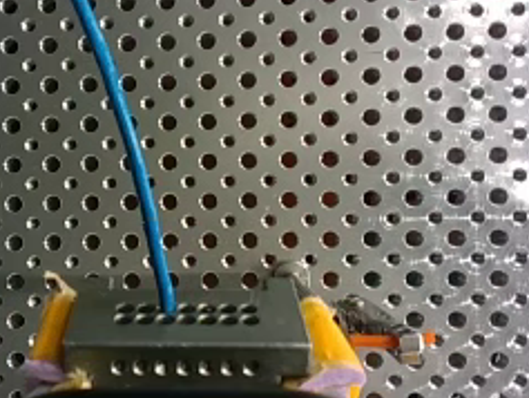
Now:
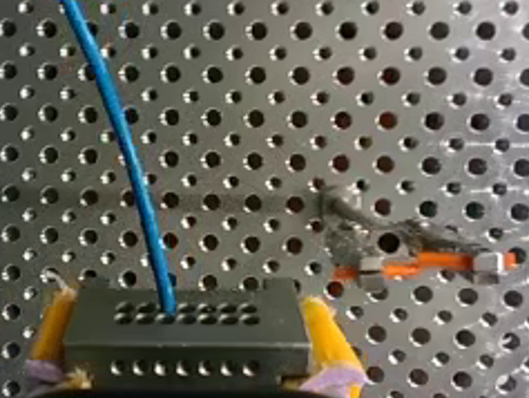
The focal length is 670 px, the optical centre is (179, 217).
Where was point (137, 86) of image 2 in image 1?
[97, 175]
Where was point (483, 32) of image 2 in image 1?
[411, 117]
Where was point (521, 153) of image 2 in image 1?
[453, 224]
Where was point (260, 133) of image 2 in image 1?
[213, 214]
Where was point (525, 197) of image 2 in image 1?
[460, 265]
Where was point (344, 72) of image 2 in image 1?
[288, 157]
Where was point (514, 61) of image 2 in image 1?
[441, 142]
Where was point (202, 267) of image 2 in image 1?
hidden
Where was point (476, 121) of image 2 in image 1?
[410, 197]
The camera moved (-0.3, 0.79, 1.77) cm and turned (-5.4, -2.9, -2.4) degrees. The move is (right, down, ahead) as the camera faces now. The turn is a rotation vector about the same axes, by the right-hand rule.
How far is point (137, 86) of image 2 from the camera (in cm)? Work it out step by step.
Match in image 1: (97, 175)
Lens distortion: small
Without the rotation = (97, 175) rotated by (5.4, 2.9, 2.4) degrees = (134, 109)
Disparity in y = 109 - 86 = 23 px
Pixels from centre = 109 - 217 = -108 px
Depth = (focal length × move down - pixels from centre × move ahead) / disparity = (670 × 0.79 - (-108) × 1.77) / 23 = (529.3 - (-191.16)) / 23 = 720.46 / 23 = 31.3 cm
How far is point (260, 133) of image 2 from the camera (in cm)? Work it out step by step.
Match in image 1: (213, 214)
Lens distortion: small
Without the rotation = (213, 214) rotated by (5.4, 2.9, 2.4) degrees = (249, 153)
Disparity in y = 153 - 133 = 20 px
Pixels from centre = 153 - 217 = -64 px
Depth = (focal length × move down - pixels from centre × move ahead) / disparity = (670 × 0.79 - (-64) × 1.77) / 20 = (529.3 - (-113.28)) / 20 = 642.58 / 20 = 32.1 cm
